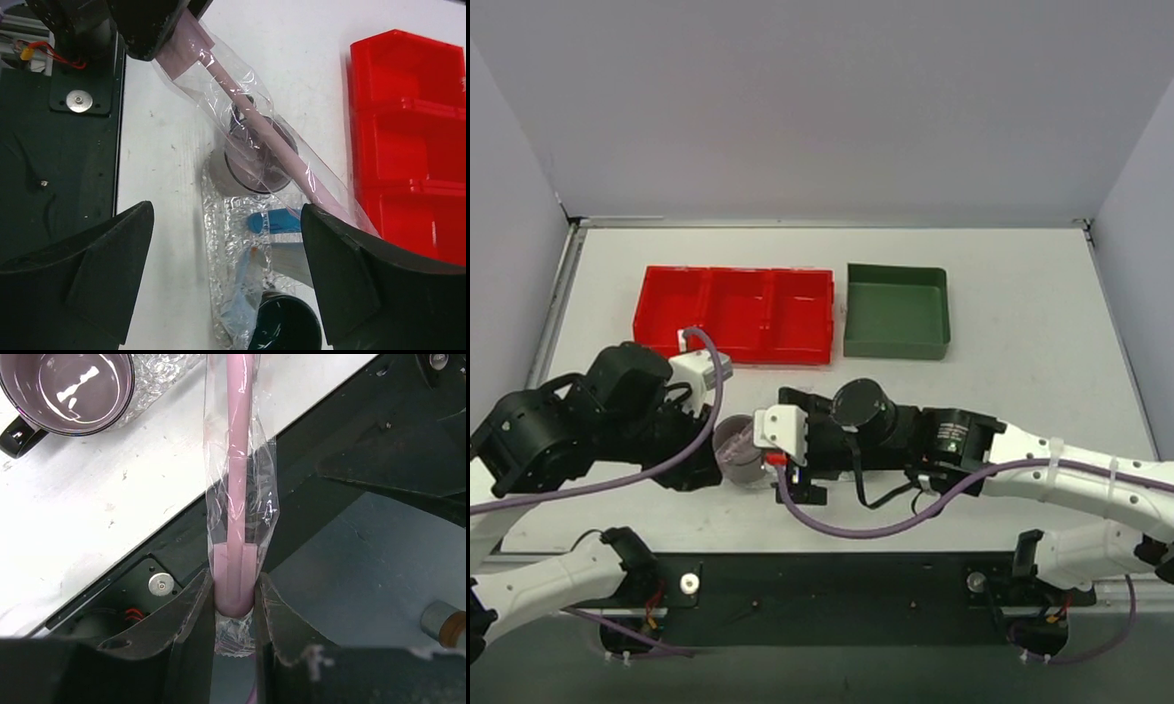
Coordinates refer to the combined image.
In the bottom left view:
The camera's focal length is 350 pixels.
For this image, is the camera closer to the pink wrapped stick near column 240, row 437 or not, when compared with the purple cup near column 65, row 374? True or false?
True
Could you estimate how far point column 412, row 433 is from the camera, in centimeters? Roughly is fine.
Close to 17 centimeters.
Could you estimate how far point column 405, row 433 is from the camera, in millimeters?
It's roughly 170 millimeters from the lens.
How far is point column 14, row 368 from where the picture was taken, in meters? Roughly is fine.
Estimated at 0.26 meters.
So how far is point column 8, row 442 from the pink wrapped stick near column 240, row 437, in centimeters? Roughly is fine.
About 22 centimeters, straight-line.
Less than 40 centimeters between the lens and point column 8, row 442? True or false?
True
